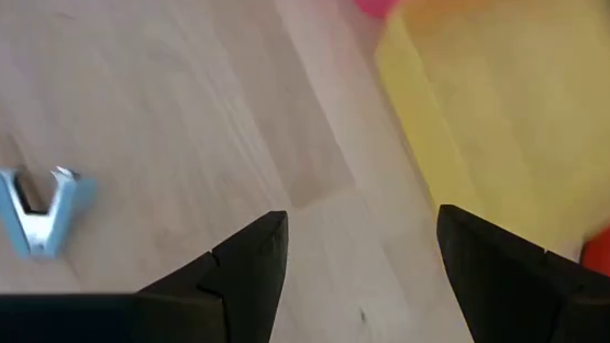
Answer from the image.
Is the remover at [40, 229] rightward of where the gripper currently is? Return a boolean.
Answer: false
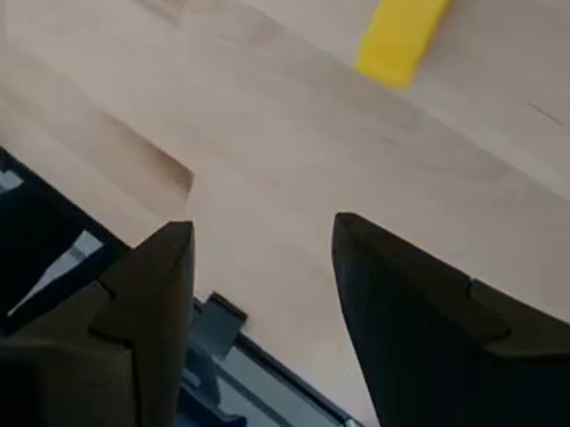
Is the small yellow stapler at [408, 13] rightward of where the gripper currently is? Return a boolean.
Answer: true
